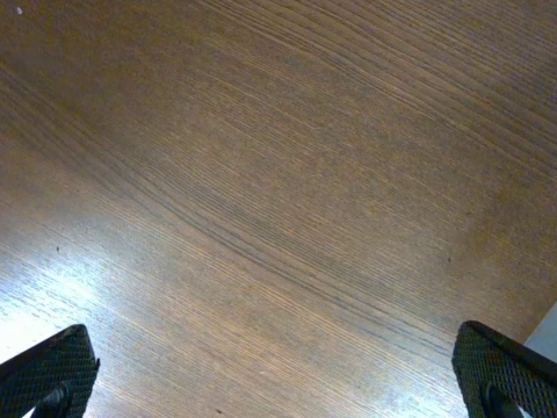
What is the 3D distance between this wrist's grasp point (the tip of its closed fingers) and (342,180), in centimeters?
21.3

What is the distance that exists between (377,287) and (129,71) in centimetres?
26.7

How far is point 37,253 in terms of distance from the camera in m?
0.346

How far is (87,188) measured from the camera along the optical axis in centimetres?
32.8

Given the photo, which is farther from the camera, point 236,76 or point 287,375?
point 287,375

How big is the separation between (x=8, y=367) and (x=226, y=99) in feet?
0.838

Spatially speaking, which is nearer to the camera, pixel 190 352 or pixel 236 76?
pixel 236 76

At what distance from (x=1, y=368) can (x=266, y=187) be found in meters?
0.242

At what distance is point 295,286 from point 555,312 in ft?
0.659

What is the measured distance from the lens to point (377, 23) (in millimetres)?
272

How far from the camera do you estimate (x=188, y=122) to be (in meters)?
0.305

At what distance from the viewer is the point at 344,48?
0.278 m

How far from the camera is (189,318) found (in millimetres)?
333

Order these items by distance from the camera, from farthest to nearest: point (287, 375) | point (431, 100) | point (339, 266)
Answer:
1. point (287, 375)
2. point (339, 266)
3. point (431, 100)

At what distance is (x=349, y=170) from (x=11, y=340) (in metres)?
0.364

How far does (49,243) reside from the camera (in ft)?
1.122

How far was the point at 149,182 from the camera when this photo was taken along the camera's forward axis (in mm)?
318

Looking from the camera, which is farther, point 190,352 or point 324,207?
point 190,352

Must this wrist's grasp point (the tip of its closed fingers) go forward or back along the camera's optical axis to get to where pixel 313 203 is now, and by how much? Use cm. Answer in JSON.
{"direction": "forward", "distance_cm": 20.5}

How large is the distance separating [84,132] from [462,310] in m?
0.344

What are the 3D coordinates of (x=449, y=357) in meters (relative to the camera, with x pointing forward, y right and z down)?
(0.304, 0.139, 0.120)

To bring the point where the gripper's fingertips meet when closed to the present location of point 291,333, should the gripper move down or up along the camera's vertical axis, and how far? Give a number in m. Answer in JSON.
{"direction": "down", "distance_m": 0.072}

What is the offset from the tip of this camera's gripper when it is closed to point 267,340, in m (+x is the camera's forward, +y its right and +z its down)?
(0.230, -0.009, 0.080)

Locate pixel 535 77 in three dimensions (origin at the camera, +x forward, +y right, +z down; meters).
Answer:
(0.262, 0.181, -0.093)

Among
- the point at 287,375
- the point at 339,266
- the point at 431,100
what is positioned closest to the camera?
the point at 431,100

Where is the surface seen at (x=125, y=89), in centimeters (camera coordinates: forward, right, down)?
(30.8, -12.5, -9.8)

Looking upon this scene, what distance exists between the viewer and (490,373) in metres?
0.080
